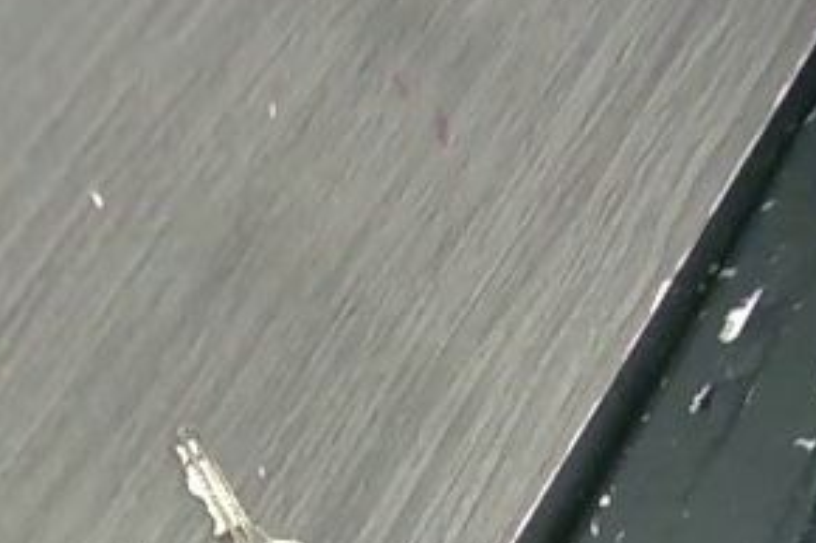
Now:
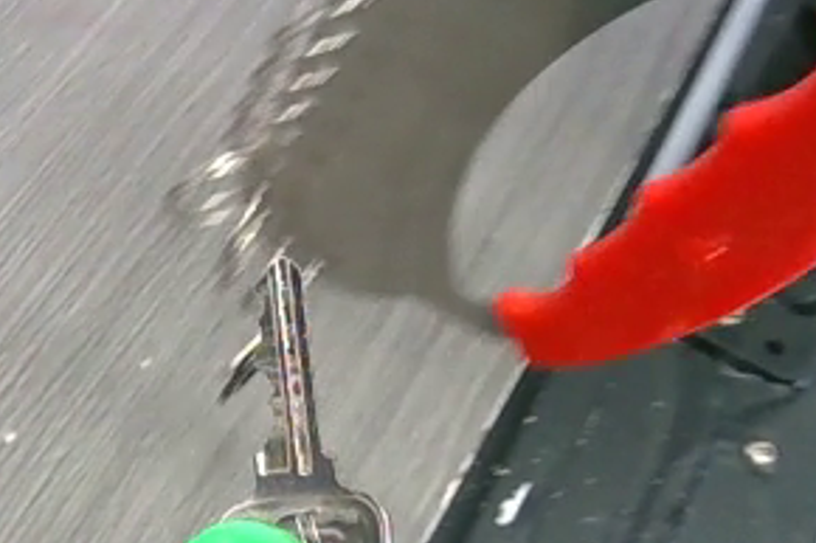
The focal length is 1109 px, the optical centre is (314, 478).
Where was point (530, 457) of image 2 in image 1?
[765, 254]
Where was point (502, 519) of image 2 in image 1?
[726, 333]
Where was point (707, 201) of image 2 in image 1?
moved
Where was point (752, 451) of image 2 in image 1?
out of view
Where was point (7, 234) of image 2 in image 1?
out of view
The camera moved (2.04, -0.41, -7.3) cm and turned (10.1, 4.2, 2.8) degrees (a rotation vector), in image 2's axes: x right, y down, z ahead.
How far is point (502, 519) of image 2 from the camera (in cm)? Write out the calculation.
Match in image 1: (726, 333)
Lens distortion: small
With the camera's turn undone = (726, 333) rotated by (-10.1, -4.2, -2.8) degrees = (630, 513)
Parallax in x = 630 - 502 = 128 px
Pixels from centre = 630 - 314 = 316 px
Depth = (focal length * move right - pixels from centre * move ahead) / parallax = (1109 * 2.04 - 316 * (-7.3)) / 128 = (2262.36 - (-2306.8)) / 128 = 4569.16 / 128 = 35.7 cm
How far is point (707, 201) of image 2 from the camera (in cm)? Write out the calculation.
Match in image 1: it moved, so can't triangulate
Estimated depth: about 15.9 cm
